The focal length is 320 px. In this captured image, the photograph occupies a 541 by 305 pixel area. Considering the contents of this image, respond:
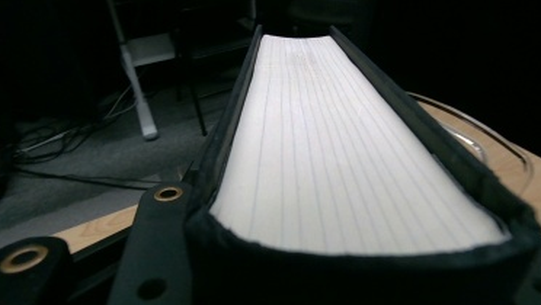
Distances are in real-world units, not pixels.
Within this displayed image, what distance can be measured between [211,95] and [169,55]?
320mm

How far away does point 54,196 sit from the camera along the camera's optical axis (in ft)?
4.34

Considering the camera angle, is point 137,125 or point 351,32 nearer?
point 351,32

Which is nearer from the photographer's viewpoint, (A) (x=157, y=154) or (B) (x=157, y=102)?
(A) (x=157, y=154)

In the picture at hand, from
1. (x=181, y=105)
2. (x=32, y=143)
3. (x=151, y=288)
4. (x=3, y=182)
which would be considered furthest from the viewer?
(x=181, y=105)

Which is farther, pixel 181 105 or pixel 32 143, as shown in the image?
pixel 181 105

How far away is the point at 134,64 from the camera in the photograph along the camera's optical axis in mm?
1718

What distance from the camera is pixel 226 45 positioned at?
59.53 inches

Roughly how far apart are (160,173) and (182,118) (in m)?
0.45

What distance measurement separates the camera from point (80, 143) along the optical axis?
161.0cm

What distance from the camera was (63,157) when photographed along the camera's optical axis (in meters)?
1.52

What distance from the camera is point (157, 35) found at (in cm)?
170.6

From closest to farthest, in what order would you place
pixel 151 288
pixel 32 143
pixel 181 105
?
1. pixel 151 288
2. pixel 32 143
3. pixel 181 105

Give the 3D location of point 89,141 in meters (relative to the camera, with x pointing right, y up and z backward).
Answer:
(-0.905, 0.055, -1.615)

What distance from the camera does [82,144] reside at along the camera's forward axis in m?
1.60

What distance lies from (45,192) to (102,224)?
120.8 cm

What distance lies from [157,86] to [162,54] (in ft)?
1.02

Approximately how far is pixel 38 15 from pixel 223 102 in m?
0.91

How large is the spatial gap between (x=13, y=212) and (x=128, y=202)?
1.407ft

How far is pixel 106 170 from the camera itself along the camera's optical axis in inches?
56.81

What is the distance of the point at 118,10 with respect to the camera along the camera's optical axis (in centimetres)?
159.6

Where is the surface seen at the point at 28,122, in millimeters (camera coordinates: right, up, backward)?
(-1280, 159, -1716)

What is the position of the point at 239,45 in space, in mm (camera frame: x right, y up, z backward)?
(-148, 513, -1516)
